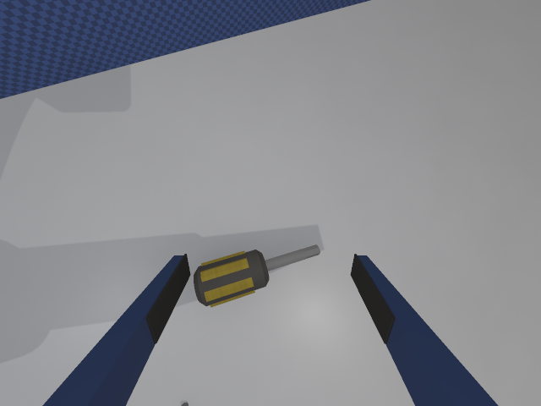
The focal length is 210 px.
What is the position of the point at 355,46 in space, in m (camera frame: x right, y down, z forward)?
(0.072, -0.133, 0.177)

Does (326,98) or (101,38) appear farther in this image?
(101,38)

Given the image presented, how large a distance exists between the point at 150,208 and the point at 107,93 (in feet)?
0.270

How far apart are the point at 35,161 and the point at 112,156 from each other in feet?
0.139

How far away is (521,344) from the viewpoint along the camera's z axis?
0.553 feet

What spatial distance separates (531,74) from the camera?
209mm

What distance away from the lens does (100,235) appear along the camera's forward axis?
0.128 metres

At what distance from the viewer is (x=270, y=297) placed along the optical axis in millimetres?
140

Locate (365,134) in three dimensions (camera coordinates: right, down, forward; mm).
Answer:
(77, -55, 168)

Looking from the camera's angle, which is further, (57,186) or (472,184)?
(472,184)

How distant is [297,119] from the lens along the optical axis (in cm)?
16.0

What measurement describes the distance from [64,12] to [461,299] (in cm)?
63.5

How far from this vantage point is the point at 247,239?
0.467 feet

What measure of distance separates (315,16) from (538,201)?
0.844 ft

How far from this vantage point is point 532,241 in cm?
18.4

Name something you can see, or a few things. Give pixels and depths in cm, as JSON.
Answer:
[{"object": "screwdriver", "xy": [240, 274], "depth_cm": 11.6}]

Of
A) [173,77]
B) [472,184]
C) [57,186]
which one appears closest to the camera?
[57,186]

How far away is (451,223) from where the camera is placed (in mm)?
172
